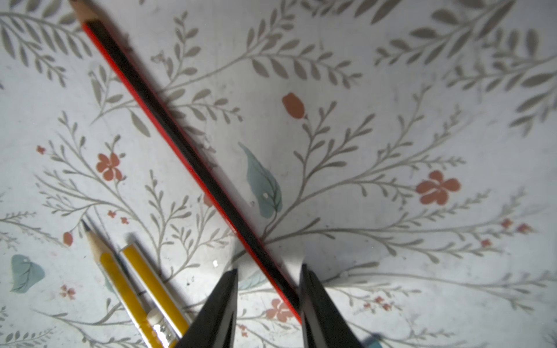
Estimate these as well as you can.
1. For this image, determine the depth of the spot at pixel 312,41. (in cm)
The depth is 6.6 cm.
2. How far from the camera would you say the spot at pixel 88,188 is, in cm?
9.3 cm.
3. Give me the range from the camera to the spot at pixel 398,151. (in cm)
7.4 cm or so.
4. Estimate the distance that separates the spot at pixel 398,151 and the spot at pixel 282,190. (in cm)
About 4.7 cm apart.
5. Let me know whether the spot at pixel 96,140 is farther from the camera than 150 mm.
No.
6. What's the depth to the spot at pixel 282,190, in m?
Roughly 0.083 m from the viewpoint.
